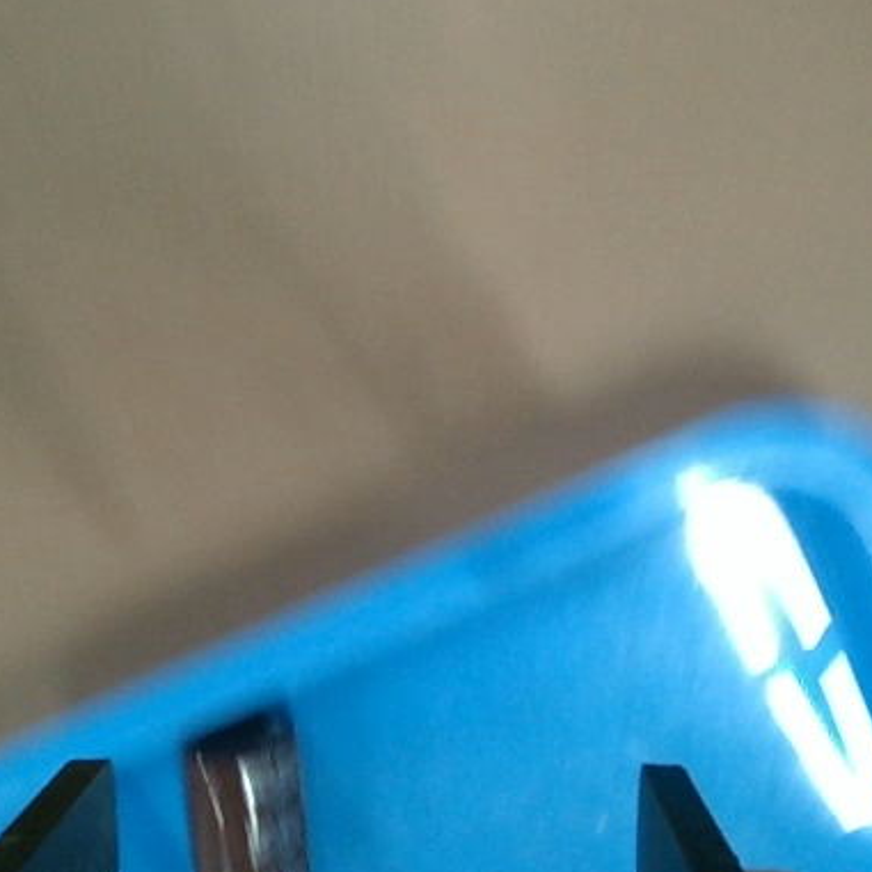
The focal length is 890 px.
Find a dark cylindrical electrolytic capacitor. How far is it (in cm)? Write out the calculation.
Pixel: (248, 841)
Edges: (194, 849), (308, 837)
Span in the image = √((308 − 194)² + (849 − 837)²) = 115 px
True span ≈ 3.0 cm
Distance from the camera = focal length × true span / span in the image = 890 × 3.0 / 115 = 23.2 cm
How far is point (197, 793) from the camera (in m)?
0.225
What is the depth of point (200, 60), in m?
0.213
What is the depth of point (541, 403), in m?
0.225
